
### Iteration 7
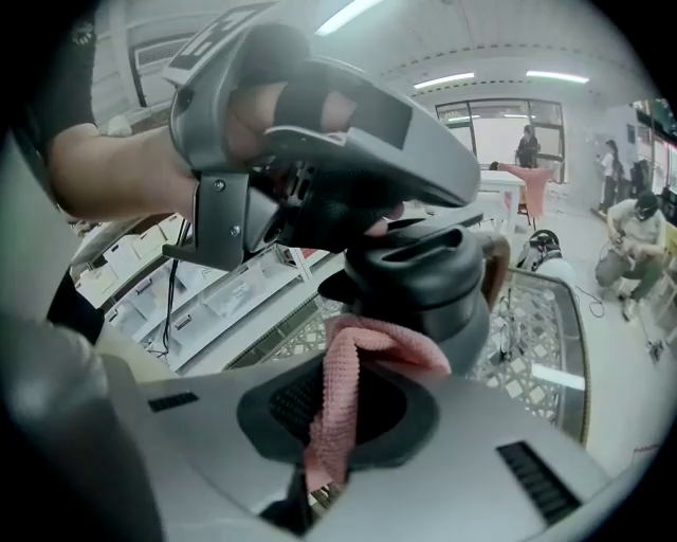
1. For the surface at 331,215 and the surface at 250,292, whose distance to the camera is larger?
the surface at 250,292
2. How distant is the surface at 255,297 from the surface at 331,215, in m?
Best guess: 1.62 m.
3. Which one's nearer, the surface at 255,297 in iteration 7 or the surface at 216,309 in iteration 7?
I'd say the surface at 216,309 in iteration 7.

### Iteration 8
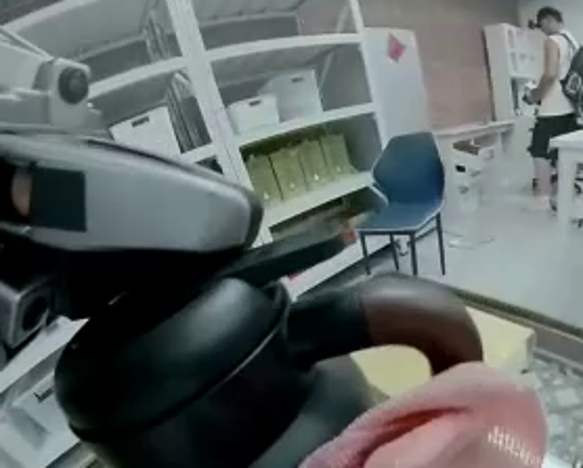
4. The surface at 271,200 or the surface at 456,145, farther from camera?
The surface at 456,145, it's more distant.
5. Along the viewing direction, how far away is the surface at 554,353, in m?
Maybe 0.25 m.
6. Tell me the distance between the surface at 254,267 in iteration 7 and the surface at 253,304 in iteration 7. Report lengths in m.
They're about 0.36 m apart.
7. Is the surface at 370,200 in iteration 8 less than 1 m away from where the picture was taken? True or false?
False
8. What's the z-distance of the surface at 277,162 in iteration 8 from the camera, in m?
Close to 2.01 m.
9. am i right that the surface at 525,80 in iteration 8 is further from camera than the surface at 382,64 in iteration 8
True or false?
True
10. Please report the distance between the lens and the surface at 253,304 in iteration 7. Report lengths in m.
Somewhere near 1.40 m.
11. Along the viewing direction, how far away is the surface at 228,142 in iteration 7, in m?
0.09 m from the camera.
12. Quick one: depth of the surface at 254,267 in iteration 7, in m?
It's about 1.36 m away.
